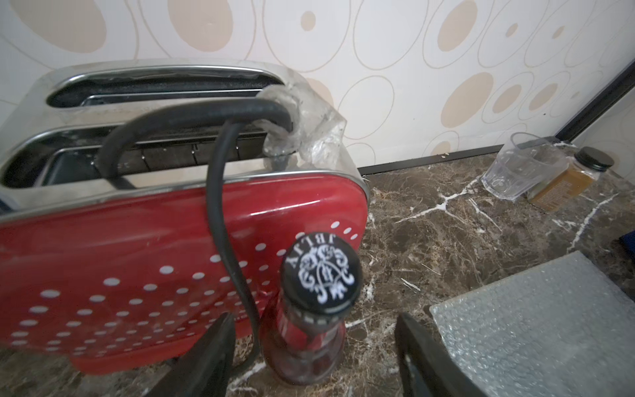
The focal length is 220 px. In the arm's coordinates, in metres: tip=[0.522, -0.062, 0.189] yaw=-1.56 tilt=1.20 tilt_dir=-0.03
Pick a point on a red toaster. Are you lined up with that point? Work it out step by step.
Red toaster: at (153, 261)
Spot straight below the gripper: (315, 323)
Gap right in the image ≈ -0.079 m
Gap up in the image ≈ 0.025 m
Image right, in the arm's axes = (cos(yaw), sin(yaw)) = (cos(-1.56), sin(-1.56)) = (0.011, -1.000)
Image up, in the arm's axes = (-sin(yaw), cos(yaw)) = (1.000, 0.011)
Move = gap right × image right + gap up × image up = -0.079 × (0.011, -1.000) + 0.025 × (1.000, 0.011) = (0.024, 0.079) m
Target = tip + move = (0.522, -0.062) + (0.024, 0.079) = (0.546, 0.017) m
Length of the move = √(0.024² + 0.079²) = 0.083 m
Lined up (within 0.02 m)? 0.083 ≥ 0.02, so no
